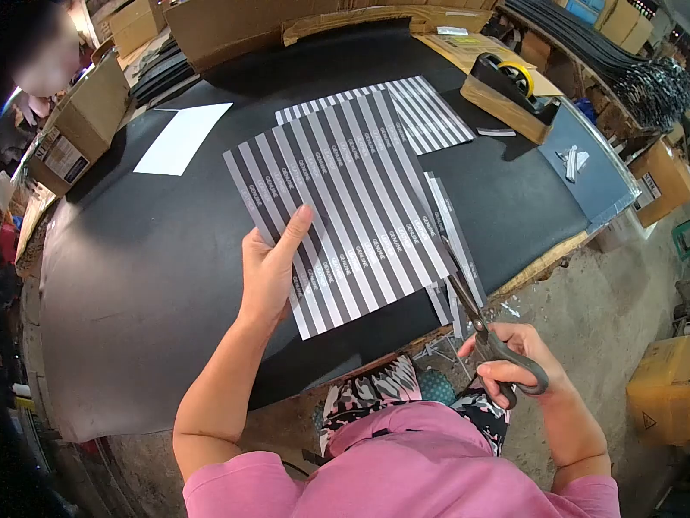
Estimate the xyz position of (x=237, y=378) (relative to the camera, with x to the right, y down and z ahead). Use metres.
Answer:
(-0.119, 0.125, 0.246)

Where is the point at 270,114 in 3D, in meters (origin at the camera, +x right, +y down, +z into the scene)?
(-0.153, -0.272, 0.441)

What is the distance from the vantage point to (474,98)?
0.415 metres

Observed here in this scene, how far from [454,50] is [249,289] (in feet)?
2.536

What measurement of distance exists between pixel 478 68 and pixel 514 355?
50.2 cm

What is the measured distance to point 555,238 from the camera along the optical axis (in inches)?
12.62

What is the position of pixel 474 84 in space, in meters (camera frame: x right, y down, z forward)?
(0.243, -0.349, 0.395)

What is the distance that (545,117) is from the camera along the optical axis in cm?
33.4

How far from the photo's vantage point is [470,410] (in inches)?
17.62

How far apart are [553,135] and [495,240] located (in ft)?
1.130

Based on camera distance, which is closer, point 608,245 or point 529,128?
point 529,128

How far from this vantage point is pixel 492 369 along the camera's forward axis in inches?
7.86

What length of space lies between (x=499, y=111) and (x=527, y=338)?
43.3 centimetres

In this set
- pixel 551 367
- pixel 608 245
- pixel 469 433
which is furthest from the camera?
pixel 608 245

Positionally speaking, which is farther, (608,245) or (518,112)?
(608,245)

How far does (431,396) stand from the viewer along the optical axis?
0.519m

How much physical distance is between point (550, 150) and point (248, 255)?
1.854ft

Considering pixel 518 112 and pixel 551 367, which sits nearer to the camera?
pixel 551 367

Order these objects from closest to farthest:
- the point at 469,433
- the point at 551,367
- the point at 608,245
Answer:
the point at 551,367, the point at 469,433, the point at 608,245

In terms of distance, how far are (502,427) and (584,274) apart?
1.167m

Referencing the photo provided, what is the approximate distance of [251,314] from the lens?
240 millimetres

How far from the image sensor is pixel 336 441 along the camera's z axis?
1.293ft

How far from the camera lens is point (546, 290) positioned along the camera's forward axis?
39.59 inches
